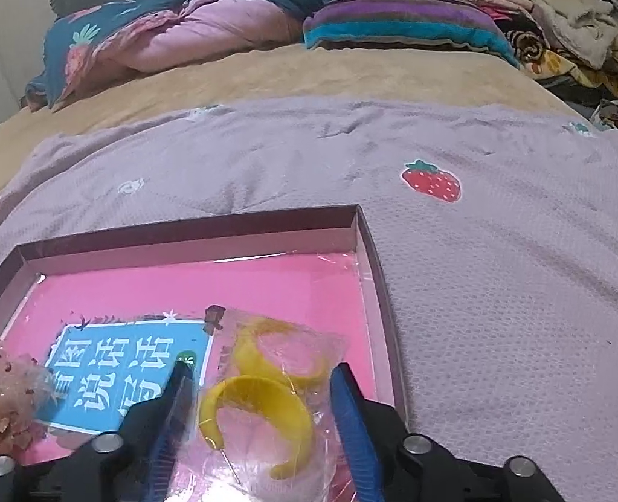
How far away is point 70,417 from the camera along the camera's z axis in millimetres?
169

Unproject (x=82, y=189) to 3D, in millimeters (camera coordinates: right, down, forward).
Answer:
(-271, -81, 386)

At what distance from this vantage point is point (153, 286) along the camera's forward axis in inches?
10.10

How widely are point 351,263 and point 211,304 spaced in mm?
100

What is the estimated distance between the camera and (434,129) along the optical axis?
0.423 metres

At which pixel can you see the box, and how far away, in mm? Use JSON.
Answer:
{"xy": [204, 229], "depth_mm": 263}

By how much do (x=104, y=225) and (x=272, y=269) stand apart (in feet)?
0.604

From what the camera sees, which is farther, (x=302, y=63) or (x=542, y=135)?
(x=302, y=63)

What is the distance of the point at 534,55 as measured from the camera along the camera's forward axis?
3.592ft

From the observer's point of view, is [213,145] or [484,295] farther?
[213,145]

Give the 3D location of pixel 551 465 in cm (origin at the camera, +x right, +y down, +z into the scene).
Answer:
(12.5, 10.0, 13.1)

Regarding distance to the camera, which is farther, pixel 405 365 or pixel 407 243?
pixel 407 243

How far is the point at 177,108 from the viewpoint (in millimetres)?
640

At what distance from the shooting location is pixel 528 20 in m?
1.054

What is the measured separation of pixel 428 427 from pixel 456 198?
206 mm

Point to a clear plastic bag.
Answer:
(264, 416)

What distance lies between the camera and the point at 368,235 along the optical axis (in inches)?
9.03

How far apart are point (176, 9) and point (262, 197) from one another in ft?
3.516

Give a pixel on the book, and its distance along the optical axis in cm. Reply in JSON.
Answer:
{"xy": [144, 295], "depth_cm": 25.0}

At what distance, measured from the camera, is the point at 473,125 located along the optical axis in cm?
43.6
